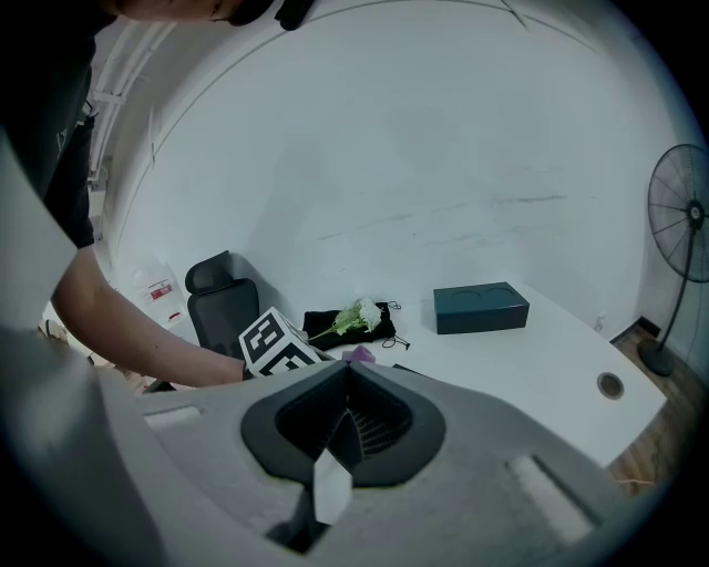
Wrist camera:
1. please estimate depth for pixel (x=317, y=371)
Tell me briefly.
The depth of pixel (x=317, y=371) is 8.8cm.
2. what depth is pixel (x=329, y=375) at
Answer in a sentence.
From where the picture was taken, pixel (x=329, y=375) is about 8.4cm away.
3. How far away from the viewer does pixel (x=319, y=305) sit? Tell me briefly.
Along the camera's viewing axis, pixel (x=319, y=305) is 67.9cm out.
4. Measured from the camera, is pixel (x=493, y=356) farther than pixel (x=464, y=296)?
no
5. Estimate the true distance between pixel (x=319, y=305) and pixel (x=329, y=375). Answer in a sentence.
The vector from pixel (x=319, y=305) to pixel (x=329, y=375) has a length of 60.8cm.
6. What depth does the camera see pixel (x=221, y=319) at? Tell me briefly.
The photo places pixel (x=221, y=319) at a depth of 67.8cm.
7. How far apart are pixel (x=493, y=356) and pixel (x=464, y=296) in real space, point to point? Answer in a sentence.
The actual distance between pixel (x=493, y=356) and pixel (x=464, y=296) is close to 18.6cm.
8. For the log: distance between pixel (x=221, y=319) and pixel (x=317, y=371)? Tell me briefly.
Pixel (x=221, y=319) and pixel (x=317, y=371) sit about 85.8cm from each other.
